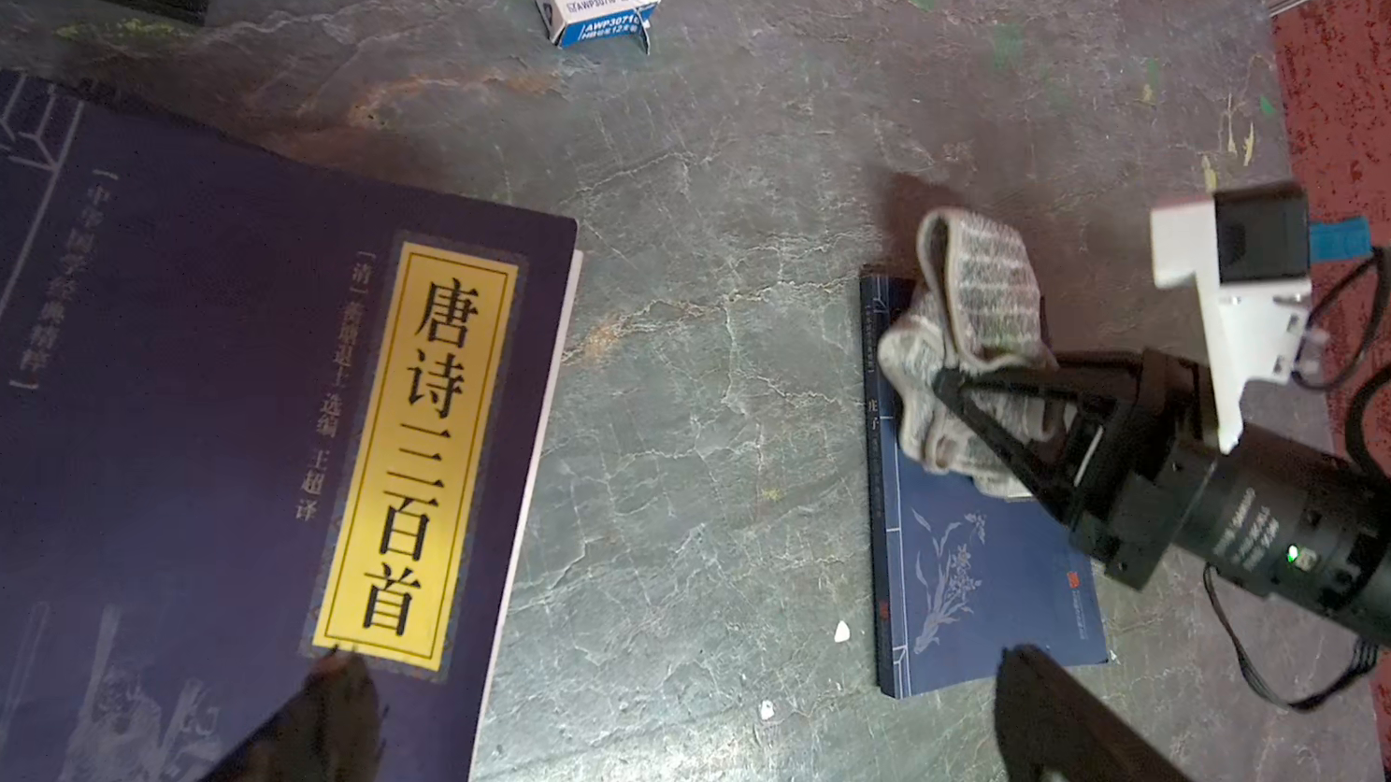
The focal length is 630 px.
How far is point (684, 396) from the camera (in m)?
0.267
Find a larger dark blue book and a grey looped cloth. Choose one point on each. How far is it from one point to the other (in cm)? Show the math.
Larger dark blue book: pixel (180, 456), depth ≈ 14.3 cm
Grey looped cloth: pixel (971, 323), depth ≈ 29.8 cm
Gap in the image plane ≈ 25.1 cm
Depth gap = 29.8 − 14.3 = 15.5 cm
Distance = √(gap in the image plane² + depth gap²) = √(25.1² + 15.5²) = 29.5 cm
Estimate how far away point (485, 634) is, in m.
0.147
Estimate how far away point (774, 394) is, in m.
0.289
